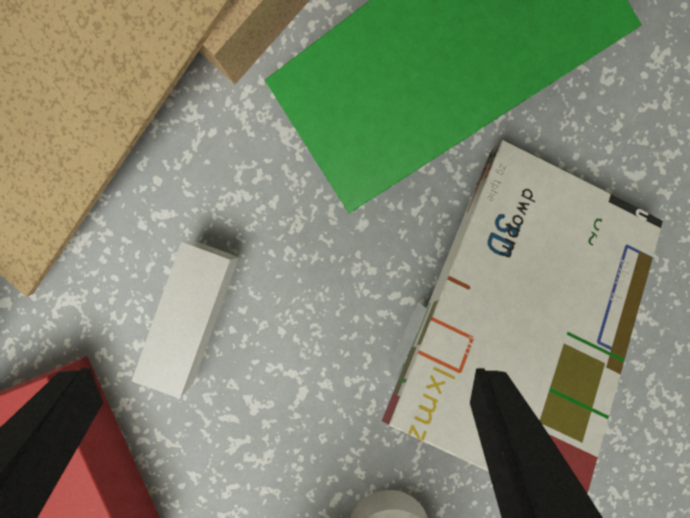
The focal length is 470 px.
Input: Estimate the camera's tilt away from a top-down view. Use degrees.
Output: 4
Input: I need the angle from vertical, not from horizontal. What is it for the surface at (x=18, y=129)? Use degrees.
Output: 75
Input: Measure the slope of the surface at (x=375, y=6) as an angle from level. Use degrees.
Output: 12
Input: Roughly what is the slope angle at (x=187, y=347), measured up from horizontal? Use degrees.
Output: 0
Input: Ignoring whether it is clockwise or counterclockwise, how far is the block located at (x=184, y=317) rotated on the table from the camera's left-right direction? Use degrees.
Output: 69
